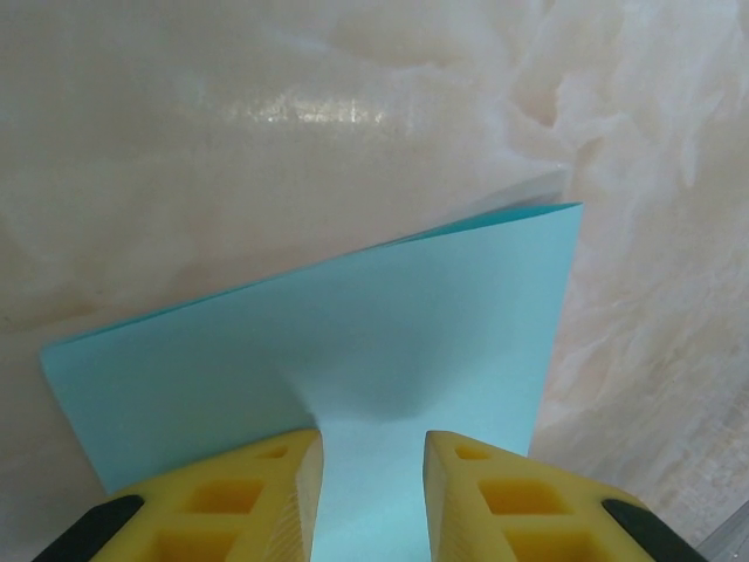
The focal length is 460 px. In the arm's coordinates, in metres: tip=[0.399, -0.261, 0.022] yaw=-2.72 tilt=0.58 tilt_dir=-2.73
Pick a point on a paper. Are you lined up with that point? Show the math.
Paper: at (383, 344)
Where the gripper would land: (355, 435)
Gap right in the picture ≈ 0.006 m
Gap up in the picture ≈ 0.021 m
Picture right, in the arm's axes = (cos(yaw), sin(yaw)) = (cos(-2.72), sin(-2.72)) = (-0.912, -0.409)
Picture up, in the arm's axes = (-sin(yaw), cos(yaw)) = (0.409, -0.912)
Move = gap right · picture right + gap up · picture up = 0.006 · (-0.912, -0.409) + 0.021 · (0.409, -0.912) = (0.003, -0.022) m
New position = tip + move = (0.399, -0.261) + (0.003, -0.022) = (0.402, -0.283) m
Distance to move = √(0.003² + (-0.022)²) = 0.022 m
Lined up (within 0.02 m)? 0.022 ≥ 0.02, so no
